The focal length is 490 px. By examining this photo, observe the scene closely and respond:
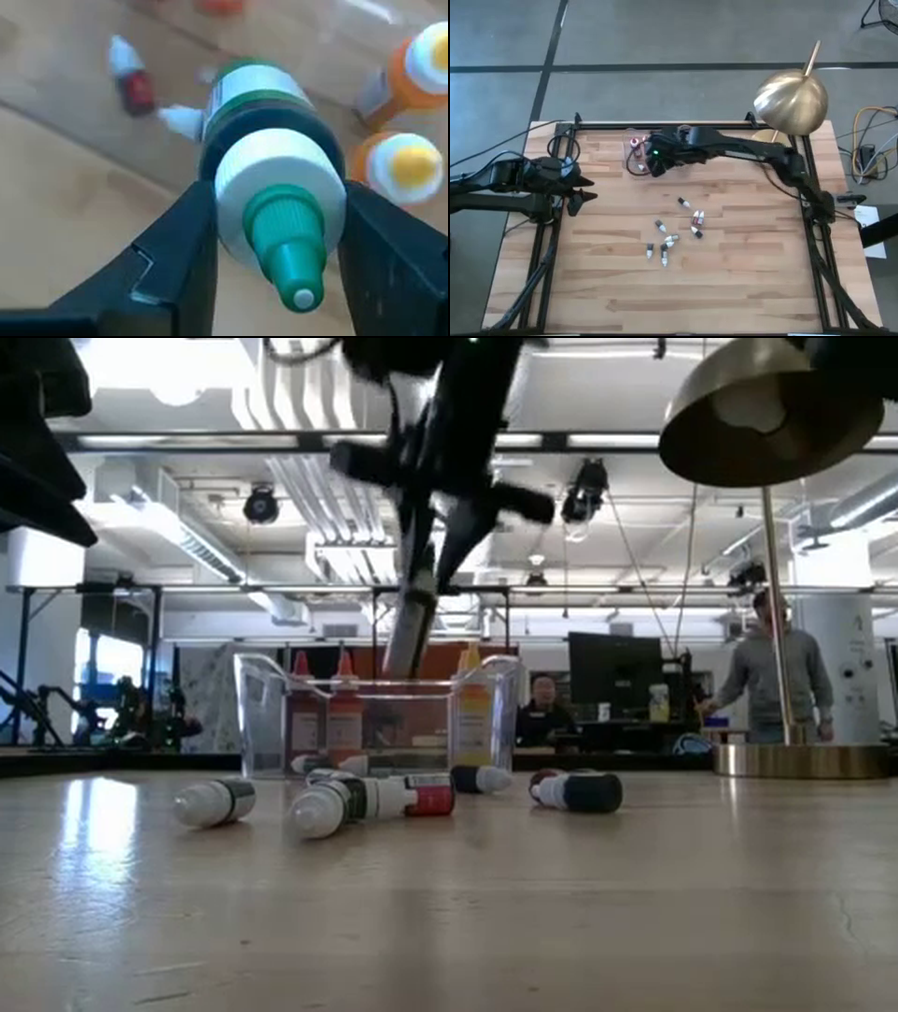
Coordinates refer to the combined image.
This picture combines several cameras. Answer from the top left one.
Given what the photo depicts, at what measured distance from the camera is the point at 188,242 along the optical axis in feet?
0.254

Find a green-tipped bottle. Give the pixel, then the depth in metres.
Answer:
(270, 150), 0.096 metres

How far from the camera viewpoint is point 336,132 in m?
0.291

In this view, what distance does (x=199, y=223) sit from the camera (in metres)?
0.085

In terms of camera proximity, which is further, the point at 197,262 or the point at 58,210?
the point at 58,210

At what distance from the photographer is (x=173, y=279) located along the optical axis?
67 mm

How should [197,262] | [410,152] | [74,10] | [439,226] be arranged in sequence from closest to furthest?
[197,262]
[410,152]
[439,226]
[74,10]

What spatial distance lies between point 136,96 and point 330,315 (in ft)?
0.540

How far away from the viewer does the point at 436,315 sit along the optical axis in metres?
0.064

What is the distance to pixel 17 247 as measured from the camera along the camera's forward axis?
293mm

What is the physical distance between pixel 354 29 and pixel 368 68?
26mm

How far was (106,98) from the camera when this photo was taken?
0.300 meters

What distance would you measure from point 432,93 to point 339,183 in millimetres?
122

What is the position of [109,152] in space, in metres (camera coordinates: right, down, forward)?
(-0.068, -0.010, 0.296)

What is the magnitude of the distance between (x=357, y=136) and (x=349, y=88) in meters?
0.030

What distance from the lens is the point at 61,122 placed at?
300mm

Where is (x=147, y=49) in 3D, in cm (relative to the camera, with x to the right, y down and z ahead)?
(-4.7, -7.4, 30.1)

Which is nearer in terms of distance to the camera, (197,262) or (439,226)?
(197,262)
